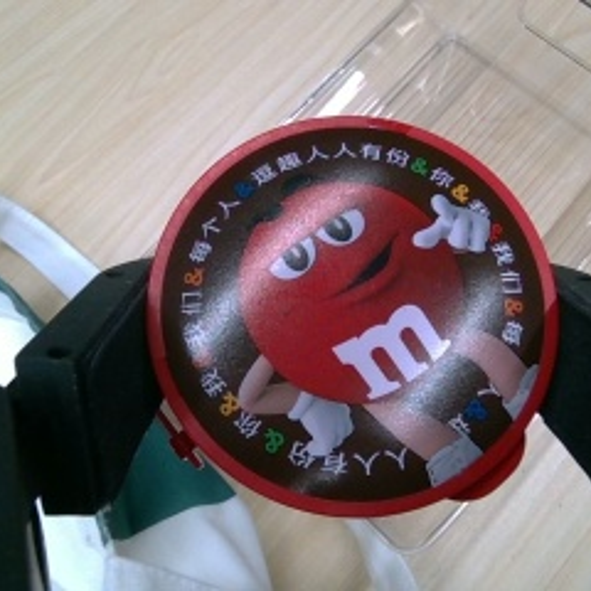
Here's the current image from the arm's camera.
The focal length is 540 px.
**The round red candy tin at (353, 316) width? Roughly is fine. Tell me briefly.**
Somewhere near 6 cm.

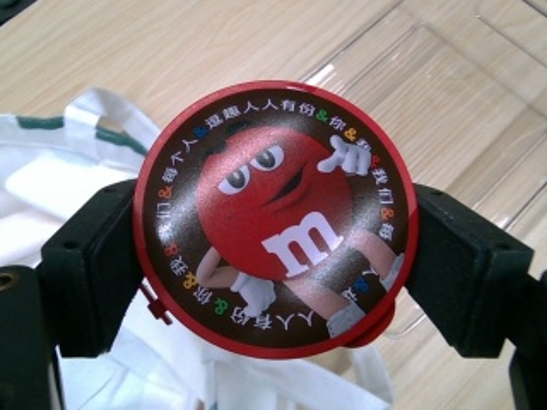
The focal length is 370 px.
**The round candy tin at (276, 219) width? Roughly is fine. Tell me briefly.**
Somewhere near 6 cm.

